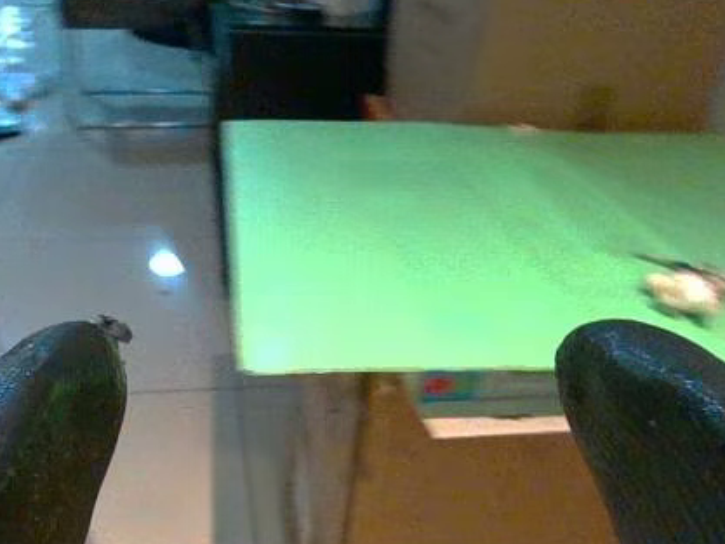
- is point (633,499) behind point (319,292) depth-wise
(Y/N)
- N
- Please report the distance between the lens and point (405,306). Give it in millimeters.
- 484 millimetres
- Estimate depth: point (685,275). Give it in millimeters.
- 521 millimetres
- I'm wondering how far point (633,499) is from point (612,256). Give it in millimeters.
- 531 millimetres
